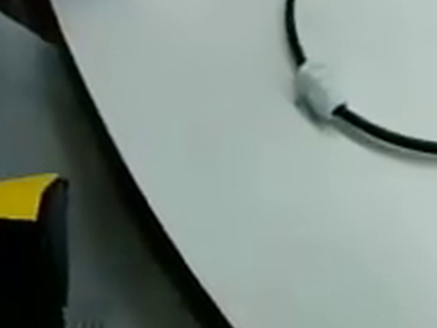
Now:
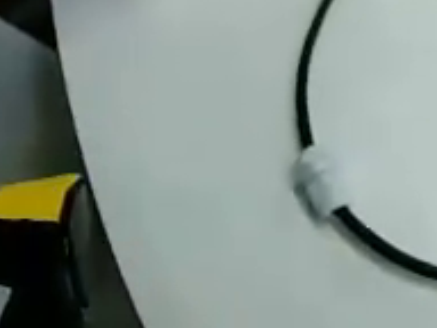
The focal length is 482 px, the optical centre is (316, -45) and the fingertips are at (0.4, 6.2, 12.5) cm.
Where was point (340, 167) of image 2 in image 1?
[335, 73]
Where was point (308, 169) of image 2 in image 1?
[306, 79]
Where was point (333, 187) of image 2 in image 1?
[331, 90]
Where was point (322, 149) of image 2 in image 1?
[316, 62]
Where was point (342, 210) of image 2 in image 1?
[341, 109]
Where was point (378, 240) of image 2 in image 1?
[378, 128]
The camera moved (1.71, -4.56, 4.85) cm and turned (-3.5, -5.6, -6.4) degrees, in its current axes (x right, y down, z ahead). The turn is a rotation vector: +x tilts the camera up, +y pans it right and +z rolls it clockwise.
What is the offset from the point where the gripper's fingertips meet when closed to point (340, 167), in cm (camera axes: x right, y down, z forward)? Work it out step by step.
In image 1: (335, 73)
Lens distortion: too large to triangulate
Depth by eye ≈ 22.2 cm
Right of the camera ≈ 1.2 cm
Down from the camera ≈ 10.5 cm
Offset = (right, down, depth) - fingertips = (1.2, 10.5, 22.2) - (0.4, 6.2, 12.5) = (0.8, 4.3, 9.7) cm
Between the fingers? no
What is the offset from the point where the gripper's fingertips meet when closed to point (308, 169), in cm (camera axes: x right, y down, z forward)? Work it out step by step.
In image 1: (306, 79)
Lens distortion: too large to triangulate
Depth by eye ≈ 20.6 cm
Right of the camera ≈ -0.4 cm
Down from the camera ≈ 9.8 cm
Offset = (right, down, depth) - fingertips = (-0.4, 9.8, 20.6) - (0.4, 6.2, 12.5) = (-0.8, 3.6, 8.1) cm
Between the fingers? no
